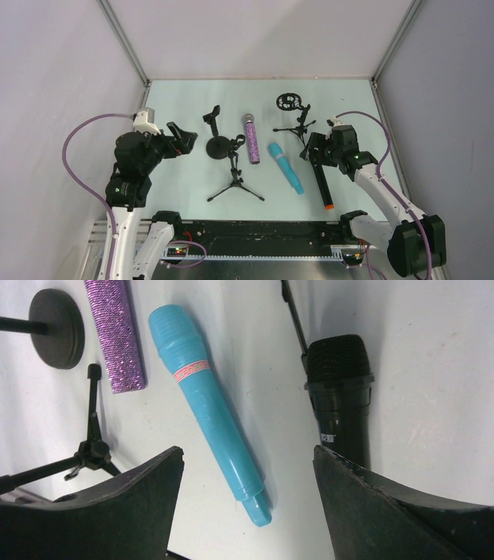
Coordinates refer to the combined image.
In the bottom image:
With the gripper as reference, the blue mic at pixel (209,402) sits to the left.
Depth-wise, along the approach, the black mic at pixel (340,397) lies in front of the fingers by 0.042 m.
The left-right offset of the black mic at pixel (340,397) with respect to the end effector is 0.064 m right.
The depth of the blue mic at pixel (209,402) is 0.239 m.
